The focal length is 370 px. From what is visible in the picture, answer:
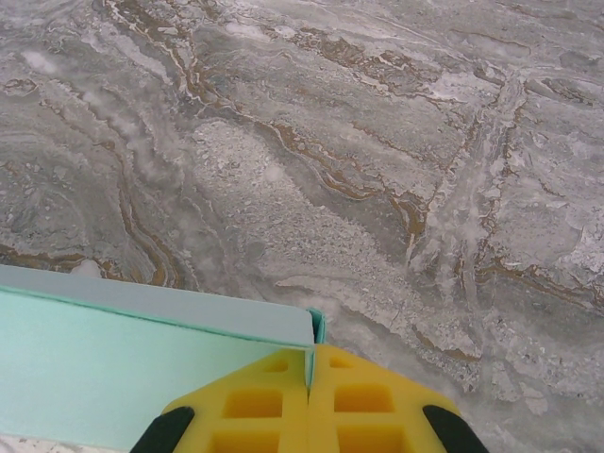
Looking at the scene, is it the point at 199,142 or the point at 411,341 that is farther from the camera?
the point at 199,142

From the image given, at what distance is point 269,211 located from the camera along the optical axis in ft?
0.763

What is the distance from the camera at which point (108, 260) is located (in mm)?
215

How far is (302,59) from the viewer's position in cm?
28.7

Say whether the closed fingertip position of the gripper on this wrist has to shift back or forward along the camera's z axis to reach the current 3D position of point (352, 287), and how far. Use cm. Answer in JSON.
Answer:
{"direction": "forward", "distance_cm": 12.2}

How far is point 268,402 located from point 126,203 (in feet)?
0.639

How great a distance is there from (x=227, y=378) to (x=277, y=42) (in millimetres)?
282

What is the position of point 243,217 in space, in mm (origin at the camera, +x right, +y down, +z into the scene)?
(-37, -6, 230)

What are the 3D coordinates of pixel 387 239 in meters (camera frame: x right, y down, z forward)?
(0.052, 0.008, 0.229)

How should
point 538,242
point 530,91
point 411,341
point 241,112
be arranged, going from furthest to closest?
point 530,91
point 241,112
point 538,242
point 411,341

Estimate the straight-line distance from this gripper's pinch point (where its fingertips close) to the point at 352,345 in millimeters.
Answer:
115

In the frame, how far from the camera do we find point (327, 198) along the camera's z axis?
238 mm

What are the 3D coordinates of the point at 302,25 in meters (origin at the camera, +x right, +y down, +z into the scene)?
(-0.001, -0.167, 0.303)

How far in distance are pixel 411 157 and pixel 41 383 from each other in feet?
0.762

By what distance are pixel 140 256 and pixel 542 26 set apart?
14.70 inches

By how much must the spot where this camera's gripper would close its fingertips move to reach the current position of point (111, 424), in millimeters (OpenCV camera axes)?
(-51, 16, 2)

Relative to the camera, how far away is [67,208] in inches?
8.93

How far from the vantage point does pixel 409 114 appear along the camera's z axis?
0.270 metres

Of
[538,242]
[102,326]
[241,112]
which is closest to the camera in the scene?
[102,326]

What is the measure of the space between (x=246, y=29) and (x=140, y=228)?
0.186 m

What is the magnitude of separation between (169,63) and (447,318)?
0.265 metres

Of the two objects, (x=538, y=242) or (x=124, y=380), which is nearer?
(x=124, y=380)

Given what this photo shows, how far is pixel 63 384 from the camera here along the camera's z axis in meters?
0.091

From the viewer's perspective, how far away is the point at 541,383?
0.651 feet

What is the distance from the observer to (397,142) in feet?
0.850

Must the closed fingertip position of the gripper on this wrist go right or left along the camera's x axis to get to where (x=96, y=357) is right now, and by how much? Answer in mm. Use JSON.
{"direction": "left", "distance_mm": 51}

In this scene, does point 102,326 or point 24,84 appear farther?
point 24,84
